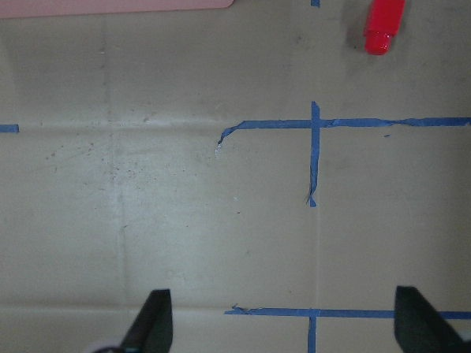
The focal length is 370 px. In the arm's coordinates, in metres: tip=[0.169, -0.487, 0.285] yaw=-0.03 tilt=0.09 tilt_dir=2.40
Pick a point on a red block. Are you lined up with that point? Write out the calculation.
Red block: pixel (386, 9)
Spot straight below the gripper: (280, 197)
Offset right in the picture ≈ 0.117 m
Offset up in the picture ≈ 0.205 m
Picture right, in the arm's axes = (cos(yaw), sin(yaw)) = (cos(-0.03), sin(-0.03)) = (1.000, -0.030)
Picture up, in the arm's axes = (-sin(yaw), cos(yaw)) = (0.030, 1.000)
Move = offset right · picture right + offset up · picture up = 0.117 · (1.000, -0.030) + 0.205 · (0.030, 1.000) = (0.123, 0.201) m
Goal = tip + move = (0.169, -0.487) + (0.123, 0.201) = (0.292, -0.286) m
Length of the move = √(0.123² + 0.201²) = 0.236 m
Lined up (within 0.02 m)? 0.236 ≥ 0.02, so no
